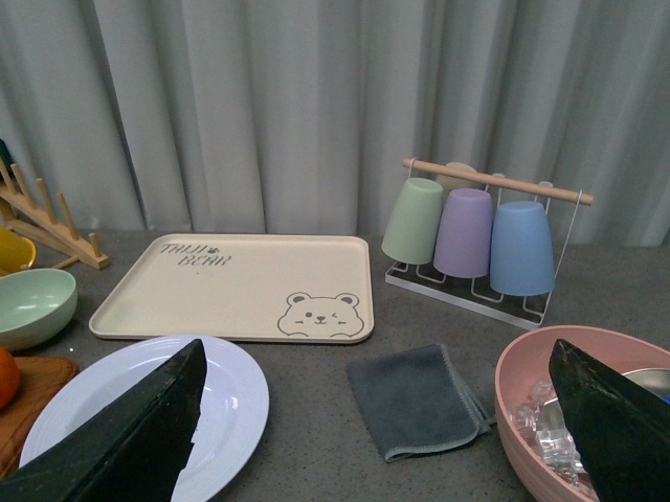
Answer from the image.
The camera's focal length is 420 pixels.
Between the cup rack at (498, 182) and the grey cloth at (414, 396), the more distant from the lens is the cup rack.
In camera coordinates, the point at (644, 460) has a depth of 0.074 m.
Measured from the camera, the point at (504, 85) is 0.703 m away.
The z-distance from the camera to the point at (555, 165) is 0.764 m.
Measured from the camera, the closer of the point at (3, 294) and the point at (590, 338) is the point at (590, 338).
